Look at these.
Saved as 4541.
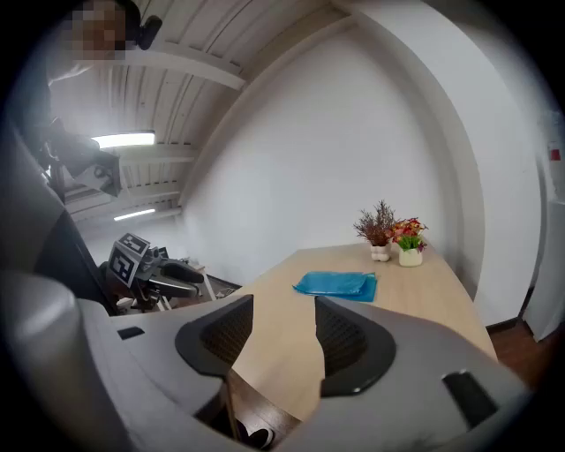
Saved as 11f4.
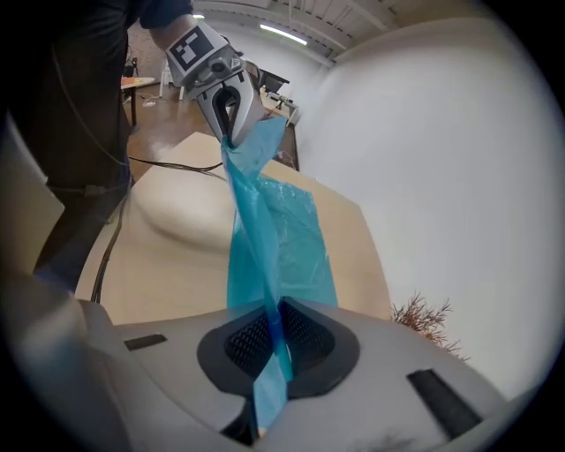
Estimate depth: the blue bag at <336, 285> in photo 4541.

Approximately 1.6 feet.

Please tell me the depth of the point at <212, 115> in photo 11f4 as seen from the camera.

Roughly 0.5 feet.

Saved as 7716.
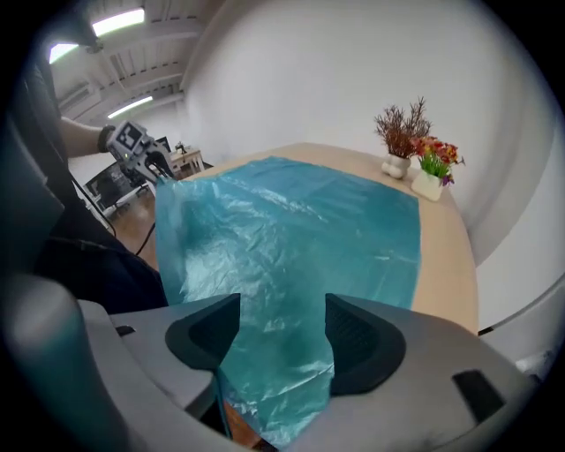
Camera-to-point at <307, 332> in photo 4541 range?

1.1 feet or so.

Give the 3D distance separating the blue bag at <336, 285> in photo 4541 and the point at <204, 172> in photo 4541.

approx 8.5 feet

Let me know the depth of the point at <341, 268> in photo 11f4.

Its depth is about 1.4 feet.

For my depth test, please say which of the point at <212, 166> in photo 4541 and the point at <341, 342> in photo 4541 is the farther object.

The point at <212, 166> in photo 4541 sits farther back.

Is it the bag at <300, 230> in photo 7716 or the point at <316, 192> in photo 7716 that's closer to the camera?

The bag at <300, 230> in photo 7716, I think.

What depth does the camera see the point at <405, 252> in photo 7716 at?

I'd estimate 0.5 feet.

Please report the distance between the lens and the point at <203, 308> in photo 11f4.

About 0.7 feet.

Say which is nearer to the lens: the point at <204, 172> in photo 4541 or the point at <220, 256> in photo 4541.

The point at <204, 172> in photo 4541 is closest.

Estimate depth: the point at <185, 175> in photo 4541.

That's 8.3 feet.

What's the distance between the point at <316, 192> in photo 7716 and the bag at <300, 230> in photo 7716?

It's about 0.5 feet.

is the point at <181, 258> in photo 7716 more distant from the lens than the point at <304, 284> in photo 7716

Yep.

